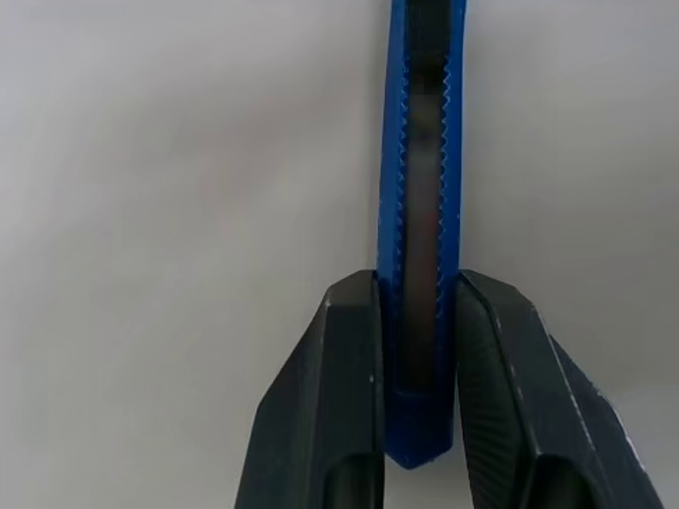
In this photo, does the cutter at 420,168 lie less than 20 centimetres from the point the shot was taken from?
yes
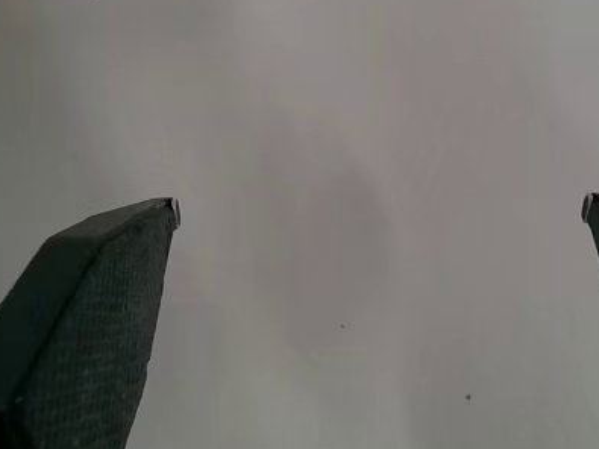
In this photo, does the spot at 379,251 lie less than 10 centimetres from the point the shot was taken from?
no
